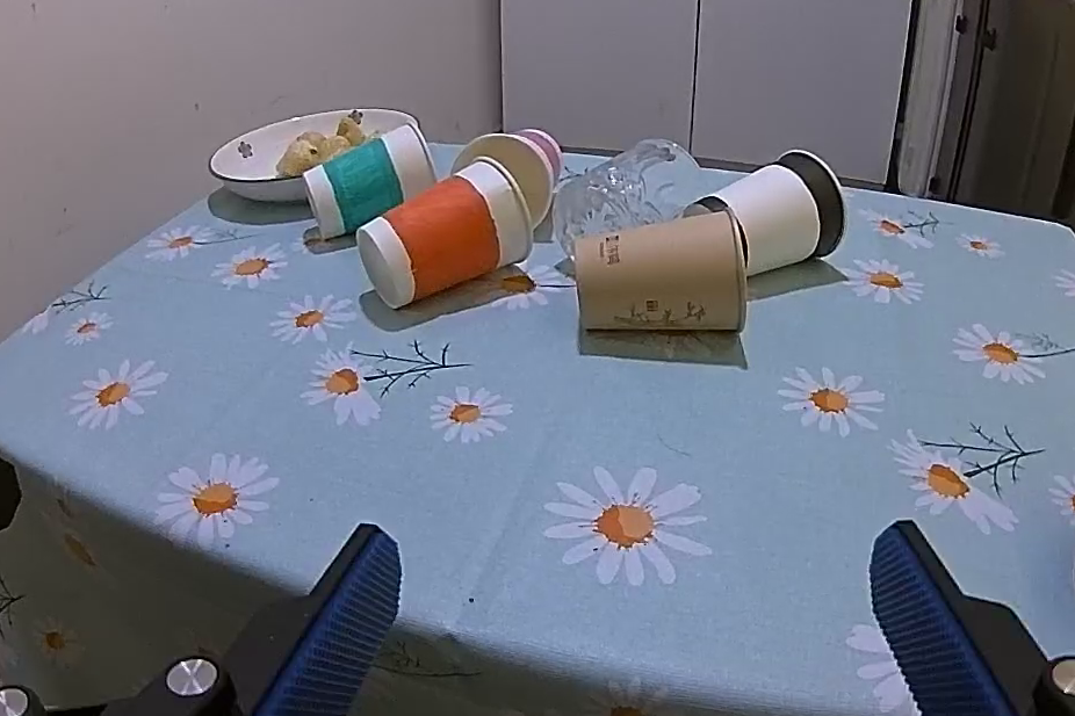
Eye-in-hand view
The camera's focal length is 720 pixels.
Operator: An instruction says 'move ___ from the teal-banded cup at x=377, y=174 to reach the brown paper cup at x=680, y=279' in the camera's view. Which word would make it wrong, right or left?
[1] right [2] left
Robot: 2
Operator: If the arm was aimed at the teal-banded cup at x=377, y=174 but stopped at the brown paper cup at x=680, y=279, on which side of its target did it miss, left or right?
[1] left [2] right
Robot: 2
